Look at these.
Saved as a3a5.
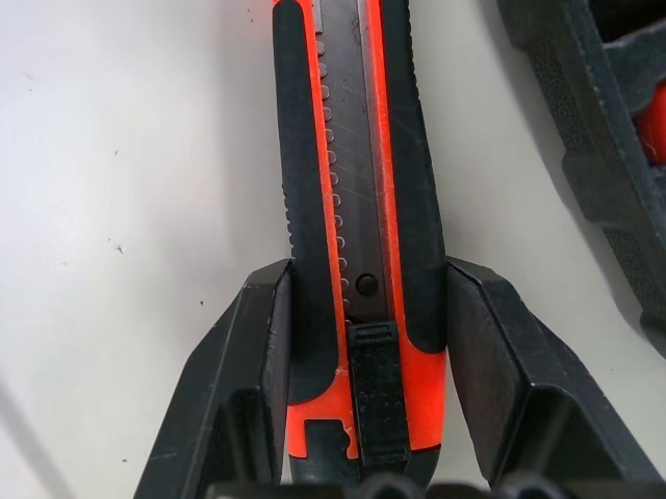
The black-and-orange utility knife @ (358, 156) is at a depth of 9.0 cm.
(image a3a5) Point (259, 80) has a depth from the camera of 9.1 cm.
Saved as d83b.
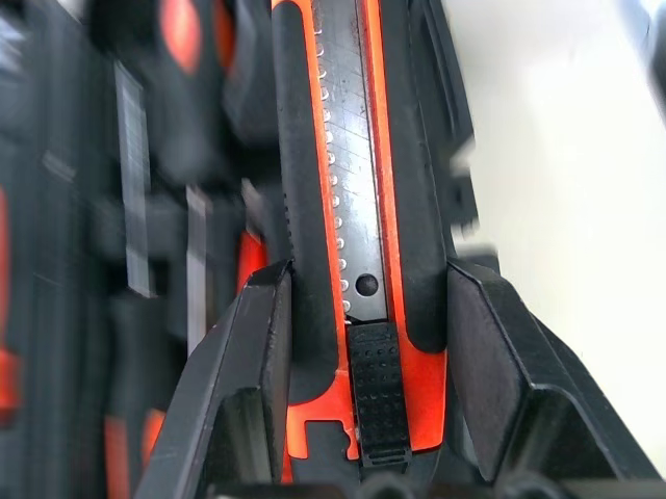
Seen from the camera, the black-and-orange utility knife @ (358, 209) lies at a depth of 10.1 cm.
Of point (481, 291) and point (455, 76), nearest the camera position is point (481, 291).
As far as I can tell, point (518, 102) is 17.5 cm from the camera.
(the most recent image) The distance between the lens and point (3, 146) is 15.8 cm.
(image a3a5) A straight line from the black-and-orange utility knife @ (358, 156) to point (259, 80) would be 2.8 cm long.
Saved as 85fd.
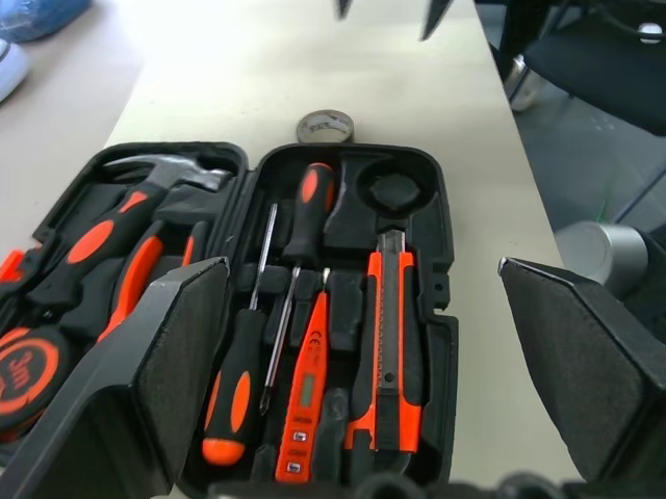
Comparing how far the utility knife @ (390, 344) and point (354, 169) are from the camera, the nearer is the utility knife @ (390, 344).
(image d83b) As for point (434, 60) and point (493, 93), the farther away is point (493, 93).
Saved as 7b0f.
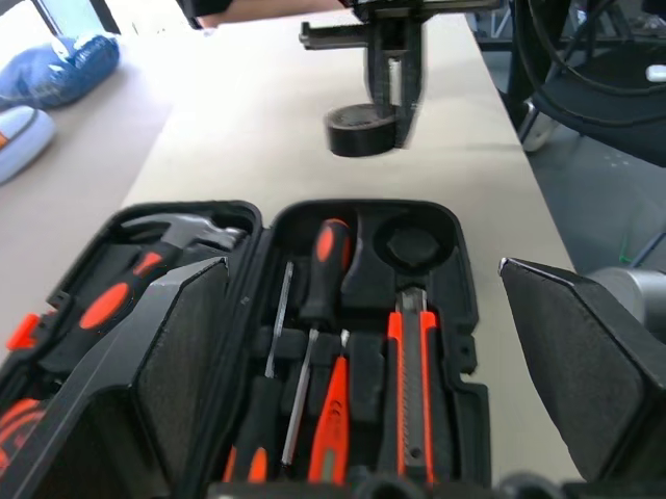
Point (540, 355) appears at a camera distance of 8.5 cm.
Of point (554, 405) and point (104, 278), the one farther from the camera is point (104, 278).
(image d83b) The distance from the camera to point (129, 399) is 13.9 cm.
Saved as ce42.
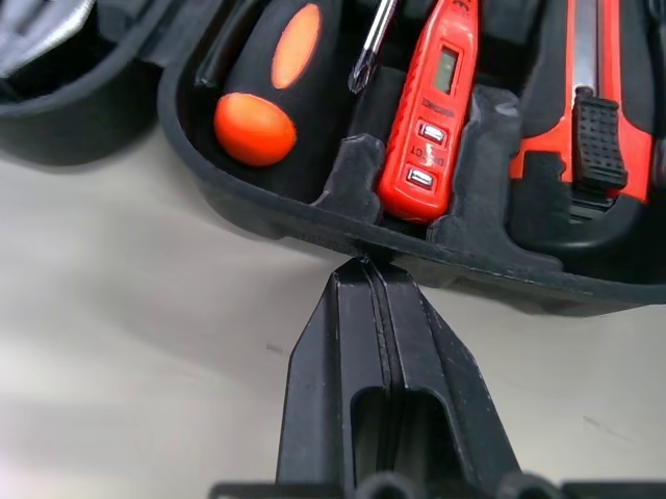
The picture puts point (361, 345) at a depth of 6.3 cm.
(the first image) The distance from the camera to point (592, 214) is 9.5 cm.
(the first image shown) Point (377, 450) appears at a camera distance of 9.2 cm.
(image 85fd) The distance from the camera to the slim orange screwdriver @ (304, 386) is 22.1 cm.
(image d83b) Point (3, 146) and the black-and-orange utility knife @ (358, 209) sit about 15.0 cm from each other.
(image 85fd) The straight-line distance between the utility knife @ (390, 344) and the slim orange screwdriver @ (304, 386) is 5.3 cm.
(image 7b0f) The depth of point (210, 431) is 21.5 cm.
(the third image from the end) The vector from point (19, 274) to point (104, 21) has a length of 45.3 cm.
